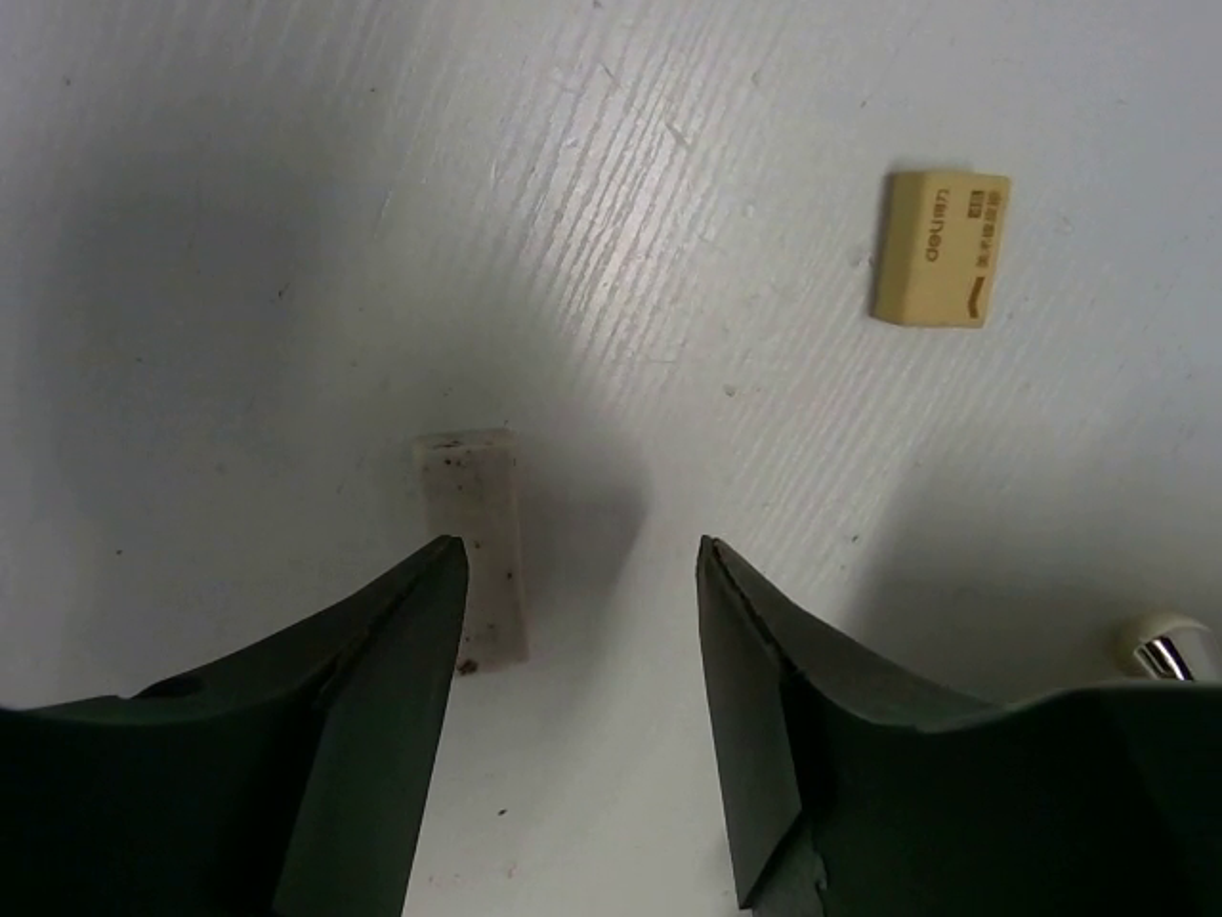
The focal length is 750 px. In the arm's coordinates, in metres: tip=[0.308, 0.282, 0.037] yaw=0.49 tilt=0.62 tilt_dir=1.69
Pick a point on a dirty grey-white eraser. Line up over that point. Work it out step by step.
Dirty grey-white eraser: at (464, 469)
Going straight down, the gripper lands at: (557, 511)
Gap right in the picture ~ -0.021 m
Gap up in the picture ~ 0.014 m
Picture right, in the arm's axes = (cos(yaw), sin(yaw)) = (cos(0.49), sin(0.49)) = (0.882, 0.471)
Picture up, in the arm's axes = (-sin(yaw), cos(yaw)) = (-0.471, 0.882)
Move = gap right * picture right + gap up * picture up = -0.021 * (0.882, 0.471) + 0.014 * (-0.471, 0.882) = (-0.025, 0.002) m
Goal = tip + move = (0.308, 0.282) + (-0.025, 0.002) = (0.283, 0.284) m
Distance to move = sqrt((-0.025)**2 + 0.002**2) = 0.025 m
Lined up to begin with (within 0.02 m)? 0.025 >= 0.02, so no
